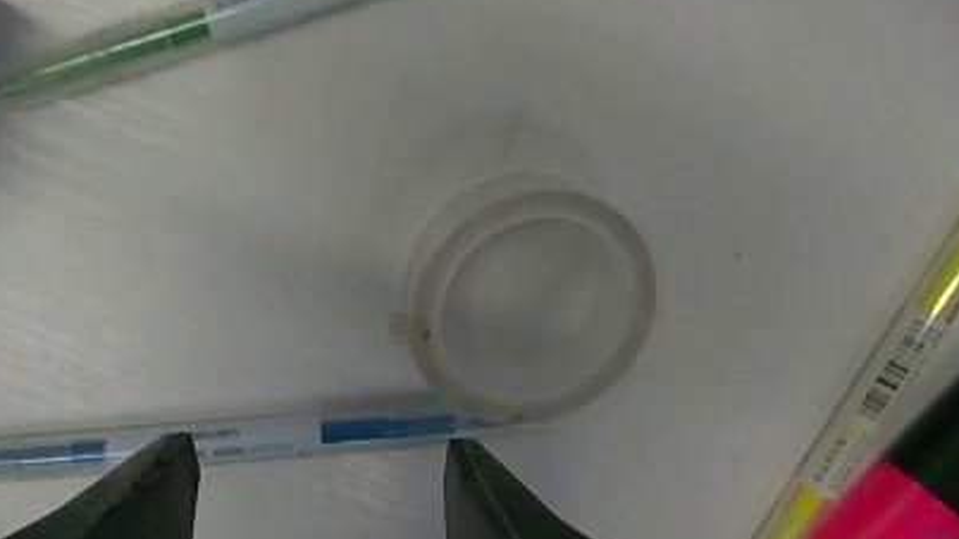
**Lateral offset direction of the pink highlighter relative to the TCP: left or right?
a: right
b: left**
a

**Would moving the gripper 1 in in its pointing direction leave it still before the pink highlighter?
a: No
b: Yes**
b

